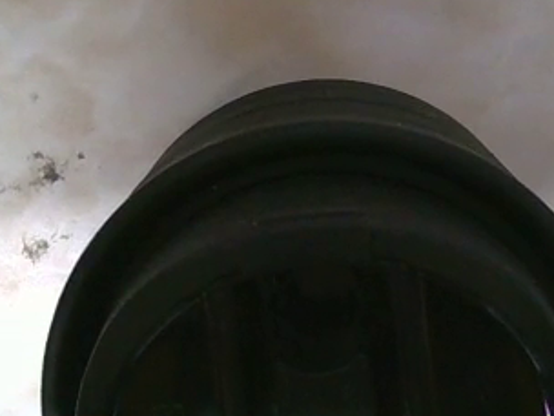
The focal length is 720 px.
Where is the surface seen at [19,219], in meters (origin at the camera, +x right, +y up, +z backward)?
(-0.052, -0.002, -0.152)

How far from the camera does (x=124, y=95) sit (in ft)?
0.470

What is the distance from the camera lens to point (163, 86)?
0.468 ft

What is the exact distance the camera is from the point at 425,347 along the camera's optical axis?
96 millimetres

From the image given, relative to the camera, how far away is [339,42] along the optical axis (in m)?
0.139

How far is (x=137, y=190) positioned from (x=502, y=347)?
2.27 inches

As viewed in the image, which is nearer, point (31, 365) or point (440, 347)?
point (440, 347)

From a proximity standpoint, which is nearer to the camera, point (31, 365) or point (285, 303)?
point (285, 303)

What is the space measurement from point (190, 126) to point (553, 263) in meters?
0.075

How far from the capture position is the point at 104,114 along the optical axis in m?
0.144

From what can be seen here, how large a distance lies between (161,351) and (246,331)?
0.012 metres

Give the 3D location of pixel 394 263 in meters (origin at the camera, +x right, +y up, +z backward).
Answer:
(0.016, -0.007, -0.093)

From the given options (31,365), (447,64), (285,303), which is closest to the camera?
(285,303)

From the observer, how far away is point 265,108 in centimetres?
12.2

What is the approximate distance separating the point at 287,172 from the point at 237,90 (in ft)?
0.137

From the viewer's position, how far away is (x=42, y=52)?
141 mm

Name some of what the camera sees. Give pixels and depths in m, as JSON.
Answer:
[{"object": "black lid", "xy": [334, 362], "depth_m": 0.098}]

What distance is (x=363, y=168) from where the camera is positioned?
10.5 cm
